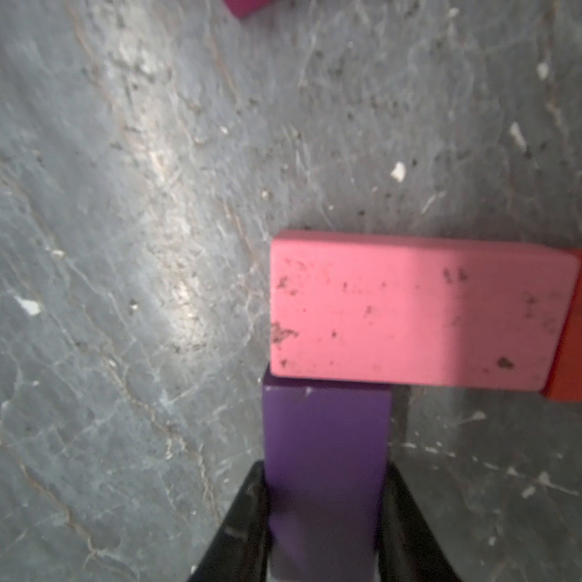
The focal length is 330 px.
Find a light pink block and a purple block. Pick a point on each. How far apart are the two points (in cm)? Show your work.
Light pink block: at (396, 310), depth ~ 6.8 cm
Purple block: at (325, 421), depth ~ 7.5 cm
Offset across the image ~ 2.9 cm
Depth offset = 7.5 - 6.8 = 0.7 cm
Distance = sqrt(offset across the image**2 + depth offset**2) = sqrt(2.9**2 + 0.7**2) = 3.0 cm
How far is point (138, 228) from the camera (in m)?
0.078
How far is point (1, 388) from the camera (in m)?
0.092
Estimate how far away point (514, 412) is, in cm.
9.2
